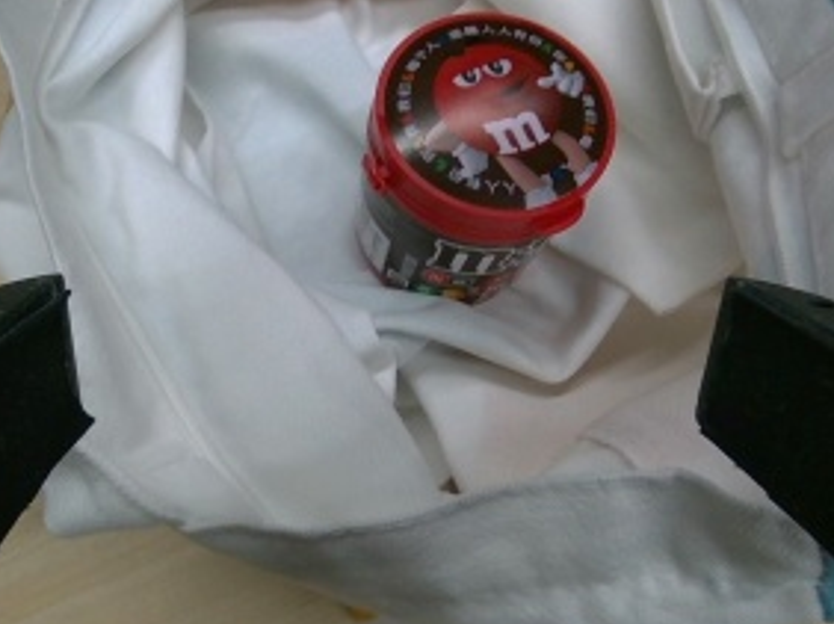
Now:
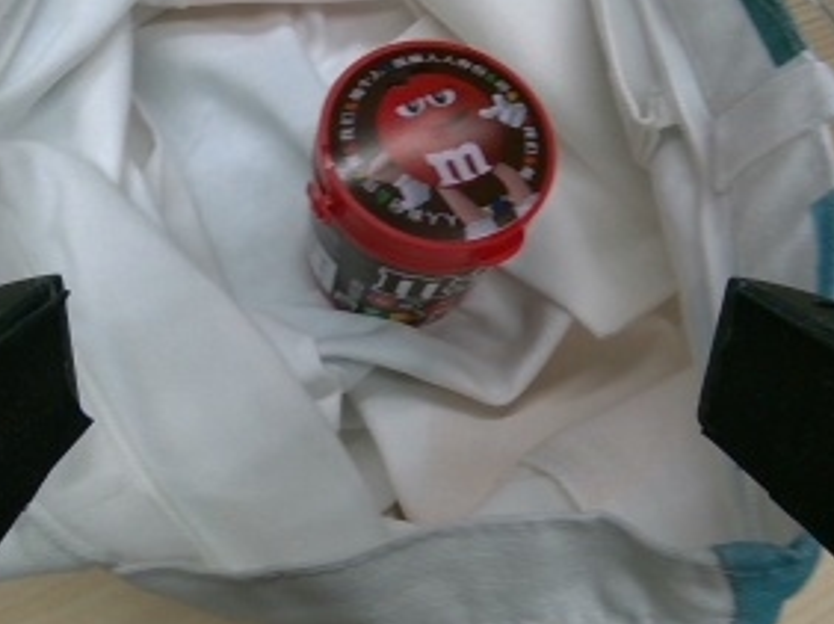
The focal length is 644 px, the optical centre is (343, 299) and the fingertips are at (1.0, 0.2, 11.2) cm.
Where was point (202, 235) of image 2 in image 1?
[253, 217]
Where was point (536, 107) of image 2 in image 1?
[594, 77]
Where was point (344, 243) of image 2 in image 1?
[400, 216]
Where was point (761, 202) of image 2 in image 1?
out of view
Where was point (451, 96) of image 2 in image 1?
[507, 66]
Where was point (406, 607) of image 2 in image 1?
[474, 568]
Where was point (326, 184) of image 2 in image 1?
[383, 156]
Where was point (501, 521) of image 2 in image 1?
[572, 480]
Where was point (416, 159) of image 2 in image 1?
[474, 128]
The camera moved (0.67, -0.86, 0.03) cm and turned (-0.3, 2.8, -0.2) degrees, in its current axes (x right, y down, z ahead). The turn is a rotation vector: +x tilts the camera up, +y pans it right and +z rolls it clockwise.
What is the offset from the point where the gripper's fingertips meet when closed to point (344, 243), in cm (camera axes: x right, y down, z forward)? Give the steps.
Same point in image 1: (400, 216)
Lens distortion: small
With the camera's turn undone = (400, 216) rotated by (0.3, -2.8, 0.2) degrees = (369, 213)
Parallax in y = 213 - 243 = -30 px
Pixels from centre = 213 - 299 = -86 px
Depth = (focal length * move down - pixels from centre * move ahead) / parallax = (644 * (-0.86) - (-86) * 0.03) / (-30) = (-553.84 - (-2.58)) / (-30) = -551.26 / (-30) = 18.4 cm
Right of the camera = (x - centre x) * depth / focal length = (344 - 343) * 18.4 / 644 = 0.0 cm
Down from the camera = (y - centre y) * depth / focal length = (243 - 299) * 18.4 / 644 = -1.6 cm
From the fingertips = (right, down, depth) - fingertips = (0.0, -1.6, 18.4) - (1.0, 0.2, 11.2) = (-1.0, -1.8, 7.2) cm
Would closing now pinch that exact spot? no
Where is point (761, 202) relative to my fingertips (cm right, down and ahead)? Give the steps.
Same point in image 1: out of view, so can't triangulate
Depth: about 15.2 cm
Right of the camera = (x - centre x) * depth / focal length = (761 - 343) * 15.2 / 644 = 9.9 cm
Down from the camera = (y - centre y) * depth / focal length = (202 - 299) * 15.2 / 644 = -2.3 cm
From the fingertips = (right, down, depth) - fingertips = (9.9, -2.3, 15.2) - (1.0, 0.2, 11.2) = (8.9, -2.5, 4.0) cm
Would closing now pinch that exact spot? no
